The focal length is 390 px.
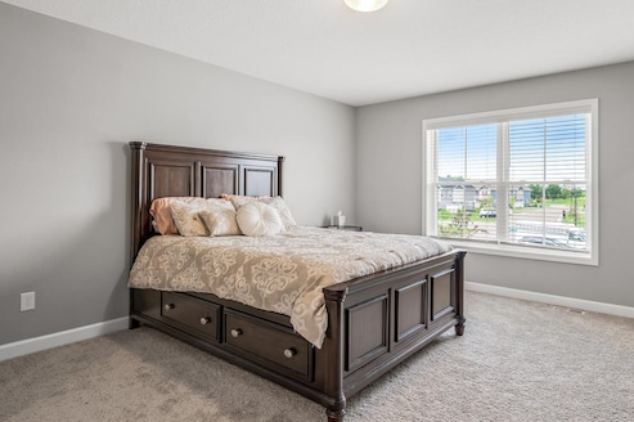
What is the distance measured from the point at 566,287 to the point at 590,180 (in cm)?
113

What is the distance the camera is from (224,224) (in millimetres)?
3389

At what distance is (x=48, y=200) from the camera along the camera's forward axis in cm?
309

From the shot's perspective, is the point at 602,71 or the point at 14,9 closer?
the point at 14,9

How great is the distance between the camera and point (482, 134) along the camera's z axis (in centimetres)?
453

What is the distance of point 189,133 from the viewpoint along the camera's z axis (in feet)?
12.6

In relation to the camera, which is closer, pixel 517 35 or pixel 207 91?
pixel 517 35

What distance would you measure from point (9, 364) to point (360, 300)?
246cm

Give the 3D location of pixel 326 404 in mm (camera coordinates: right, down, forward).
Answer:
(54, 976, 2014)

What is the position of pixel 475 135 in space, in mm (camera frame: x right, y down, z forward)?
(1953, -925, 4603)

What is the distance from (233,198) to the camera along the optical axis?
388 centimetres

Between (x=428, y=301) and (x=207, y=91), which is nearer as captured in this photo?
(x=428, y=301)

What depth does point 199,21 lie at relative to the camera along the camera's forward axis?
2.97 metres

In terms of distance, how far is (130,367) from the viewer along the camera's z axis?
2.76 meters

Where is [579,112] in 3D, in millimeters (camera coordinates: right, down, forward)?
(2703, -1011, 3756)

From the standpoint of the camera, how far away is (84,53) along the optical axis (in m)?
3.20

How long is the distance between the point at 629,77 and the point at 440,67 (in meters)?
1.77

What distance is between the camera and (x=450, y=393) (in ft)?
7.47

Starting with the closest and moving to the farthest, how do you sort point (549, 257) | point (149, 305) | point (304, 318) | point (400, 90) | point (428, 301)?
1. point (304, 318)
2. point (428, 301)
3. point (149, 305)
4. point (549, 257)
5. point (400, 90)

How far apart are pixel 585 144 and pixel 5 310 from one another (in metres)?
5.20

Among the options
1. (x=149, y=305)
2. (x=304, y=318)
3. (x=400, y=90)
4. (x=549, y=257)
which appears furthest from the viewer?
(x=400, y=90)

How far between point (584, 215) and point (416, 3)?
2.88m

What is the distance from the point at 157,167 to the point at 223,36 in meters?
1.28
